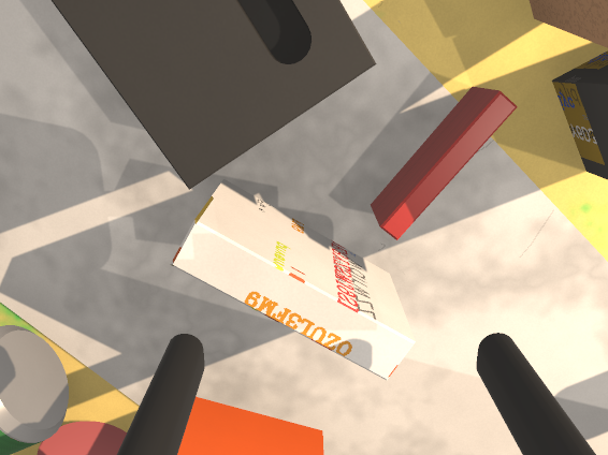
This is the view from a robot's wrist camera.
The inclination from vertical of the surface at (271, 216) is 0 degrees.
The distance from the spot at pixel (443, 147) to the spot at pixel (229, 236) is 85 millimetres.
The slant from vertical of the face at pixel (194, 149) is 90 degrees.
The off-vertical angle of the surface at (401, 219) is 90 degrees.
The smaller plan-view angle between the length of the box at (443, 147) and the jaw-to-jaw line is 51 degrees.
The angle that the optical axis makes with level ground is 74 degrees.
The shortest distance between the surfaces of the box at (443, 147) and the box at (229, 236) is 21 millimetres.
